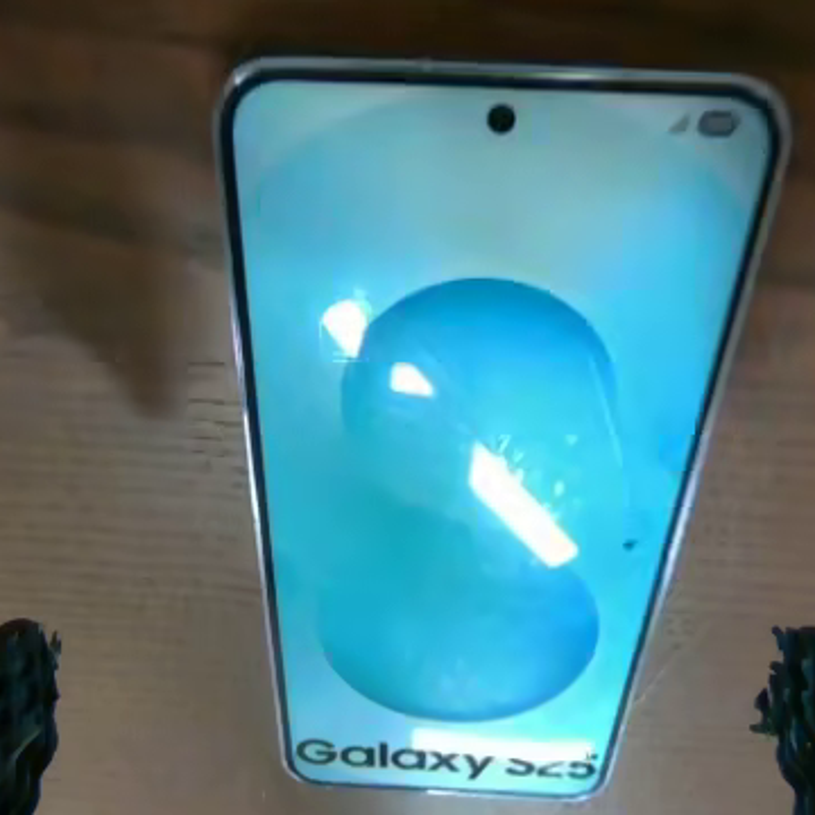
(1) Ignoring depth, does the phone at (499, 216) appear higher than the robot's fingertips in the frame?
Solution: yes
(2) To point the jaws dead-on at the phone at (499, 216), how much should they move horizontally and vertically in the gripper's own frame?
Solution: 1 centimeter to the right, then 5 centimeters up
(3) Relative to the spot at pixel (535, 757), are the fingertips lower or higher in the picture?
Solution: higher
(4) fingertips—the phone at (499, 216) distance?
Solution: about 6 centimeters
